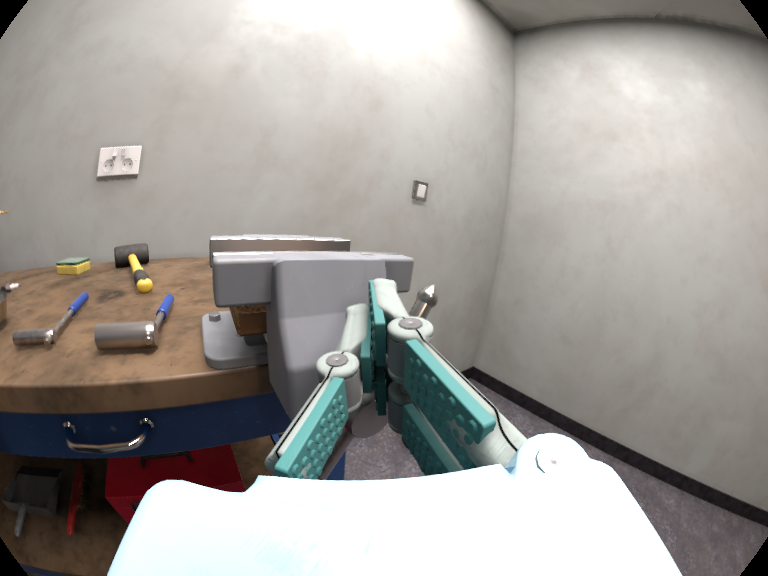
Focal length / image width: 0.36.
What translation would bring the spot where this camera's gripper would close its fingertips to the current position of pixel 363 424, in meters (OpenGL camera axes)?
(-0.005, -0.052, -0.008)

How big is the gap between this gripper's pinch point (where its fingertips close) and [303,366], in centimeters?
4.5

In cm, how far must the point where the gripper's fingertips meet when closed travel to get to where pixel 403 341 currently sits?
4.8

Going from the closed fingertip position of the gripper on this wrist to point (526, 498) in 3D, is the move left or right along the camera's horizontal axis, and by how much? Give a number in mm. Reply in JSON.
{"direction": "right", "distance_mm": 26}

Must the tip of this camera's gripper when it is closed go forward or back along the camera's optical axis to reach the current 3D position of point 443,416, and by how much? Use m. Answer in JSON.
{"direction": "back", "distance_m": 0.067}

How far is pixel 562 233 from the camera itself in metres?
1.342

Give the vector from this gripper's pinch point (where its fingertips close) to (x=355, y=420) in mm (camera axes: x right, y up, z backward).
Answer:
(-9, -48, -4)

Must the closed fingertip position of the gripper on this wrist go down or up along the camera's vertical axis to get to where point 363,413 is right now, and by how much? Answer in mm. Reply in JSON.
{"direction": "down", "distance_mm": 44}

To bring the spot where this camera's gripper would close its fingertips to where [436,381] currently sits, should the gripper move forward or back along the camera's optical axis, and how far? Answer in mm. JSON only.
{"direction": "back", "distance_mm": 65}

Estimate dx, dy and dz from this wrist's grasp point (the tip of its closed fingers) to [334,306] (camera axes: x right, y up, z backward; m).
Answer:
(-0.023, 0.011, -0.031)

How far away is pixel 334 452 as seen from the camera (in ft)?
0.468

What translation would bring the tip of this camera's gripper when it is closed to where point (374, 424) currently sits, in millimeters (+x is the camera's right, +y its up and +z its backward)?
(0, -55, -14)

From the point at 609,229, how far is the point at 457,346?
1165 millimetres

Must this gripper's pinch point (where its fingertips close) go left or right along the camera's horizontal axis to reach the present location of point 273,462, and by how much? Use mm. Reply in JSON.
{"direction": "left", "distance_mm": 22}

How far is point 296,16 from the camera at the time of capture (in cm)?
60.3

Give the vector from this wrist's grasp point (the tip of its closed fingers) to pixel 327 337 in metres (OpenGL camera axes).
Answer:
(-0.027, -0.007, -0.025)

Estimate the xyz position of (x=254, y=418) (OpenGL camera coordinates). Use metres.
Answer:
(-0.177, -0.178, -0.319)

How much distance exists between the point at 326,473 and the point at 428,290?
0.129m

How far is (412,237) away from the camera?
3.970 ft
